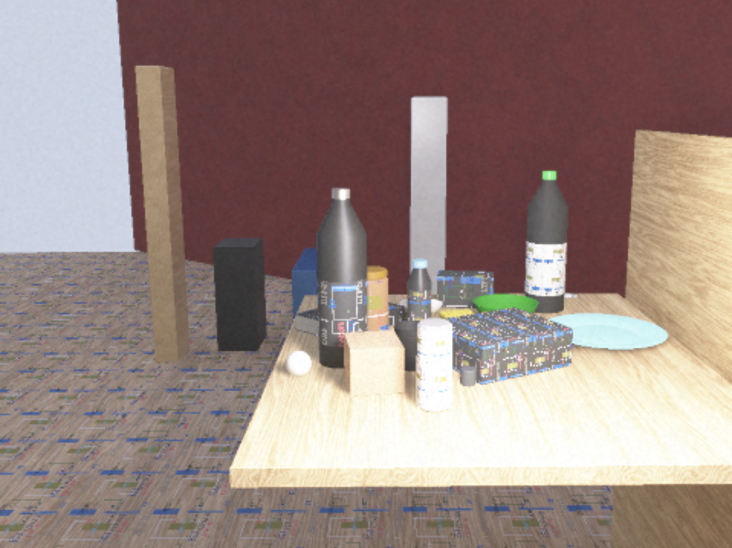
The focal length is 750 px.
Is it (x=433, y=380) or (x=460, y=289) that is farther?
(x=460, y=289)

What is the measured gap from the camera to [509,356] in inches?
48.91

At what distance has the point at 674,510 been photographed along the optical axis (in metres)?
1.525

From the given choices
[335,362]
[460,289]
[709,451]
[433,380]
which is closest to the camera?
[709,451]

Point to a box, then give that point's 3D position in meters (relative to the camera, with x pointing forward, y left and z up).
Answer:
[509,344], at (1.237, -0.240, -0.118)

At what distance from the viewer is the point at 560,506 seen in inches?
86.21

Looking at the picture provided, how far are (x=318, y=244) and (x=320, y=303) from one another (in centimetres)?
10.3

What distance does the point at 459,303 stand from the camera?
1699 millimetres

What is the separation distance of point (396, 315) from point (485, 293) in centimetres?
23.5

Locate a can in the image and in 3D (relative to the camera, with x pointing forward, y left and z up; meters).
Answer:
(434, 365), at (1.100, -0.103, -0.135)

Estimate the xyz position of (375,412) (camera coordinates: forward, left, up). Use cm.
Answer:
(112.4, -1.5, -20.9)

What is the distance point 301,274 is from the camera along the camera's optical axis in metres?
2.677

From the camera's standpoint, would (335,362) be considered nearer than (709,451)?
No

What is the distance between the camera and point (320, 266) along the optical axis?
1296 mm

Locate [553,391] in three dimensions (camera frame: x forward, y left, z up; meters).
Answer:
(1.196, -0.304, -0.190)

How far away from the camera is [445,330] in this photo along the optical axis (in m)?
1.093

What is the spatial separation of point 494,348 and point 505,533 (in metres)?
1.035

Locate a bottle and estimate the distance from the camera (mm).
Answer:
(419,292), 1499 mm

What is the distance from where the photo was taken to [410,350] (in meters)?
1.284

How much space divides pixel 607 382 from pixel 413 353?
0.327 m
